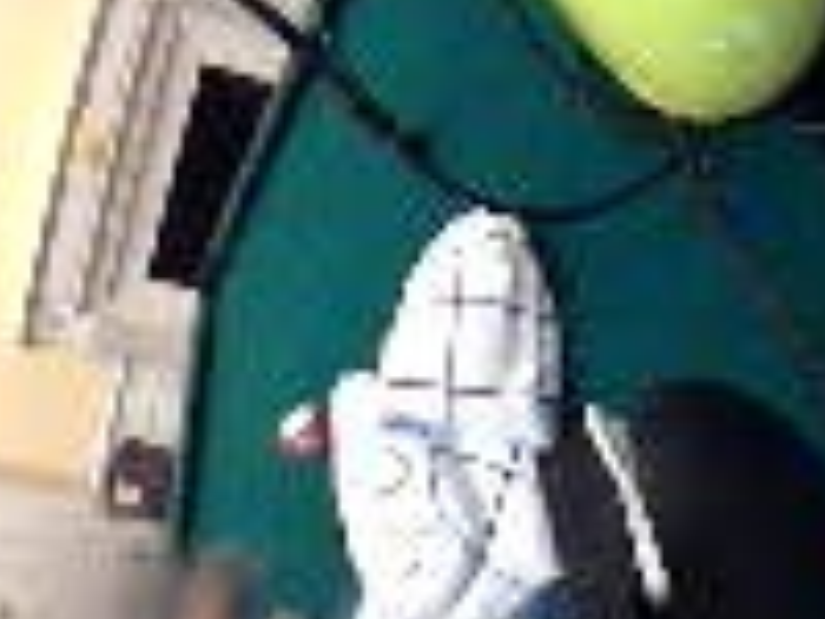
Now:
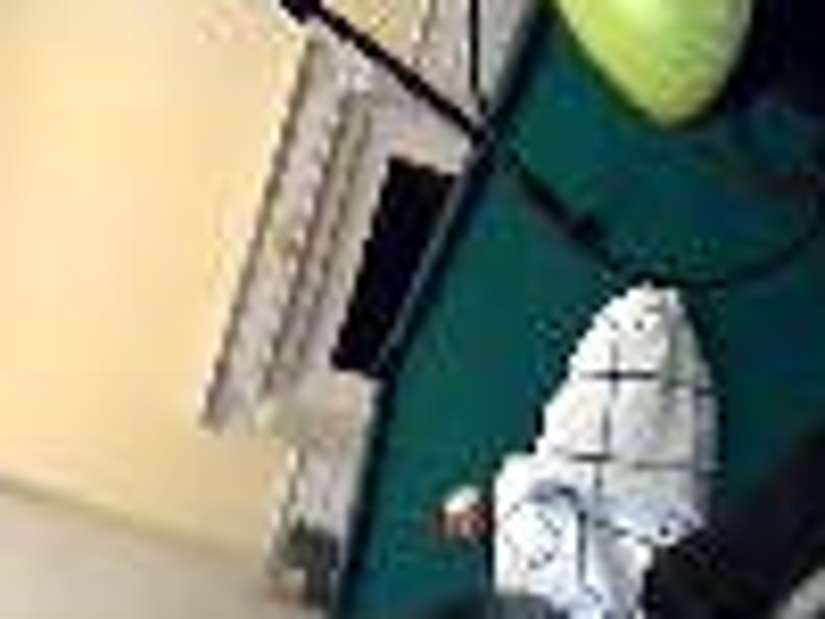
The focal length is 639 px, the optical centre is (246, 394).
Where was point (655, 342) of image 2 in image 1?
[498, 268]
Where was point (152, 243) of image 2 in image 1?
out of view
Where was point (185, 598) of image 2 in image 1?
[19, 527]
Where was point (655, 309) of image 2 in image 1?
[497, 235]
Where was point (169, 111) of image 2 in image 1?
out of view
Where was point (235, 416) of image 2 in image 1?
[52, 335]
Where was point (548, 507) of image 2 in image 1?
[397, 435]
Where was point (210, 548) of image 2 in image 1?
[39, 474]
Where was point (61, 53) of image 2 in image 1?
out of view
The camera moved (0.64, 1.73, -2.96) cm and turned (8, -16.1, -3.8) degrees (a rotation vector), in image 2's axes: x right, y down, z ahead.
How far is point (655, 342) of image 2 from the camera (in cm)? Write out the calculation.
Same point in image 1: (498, 268)
Lens distortion: too large to triangulate
Depth by eye ≈ 35.6 cm
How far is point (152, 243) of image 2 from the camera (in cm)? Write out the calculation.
Same point in image 1: out of view, so can't triangulate
Depth by eye ≈ 310.7 cm
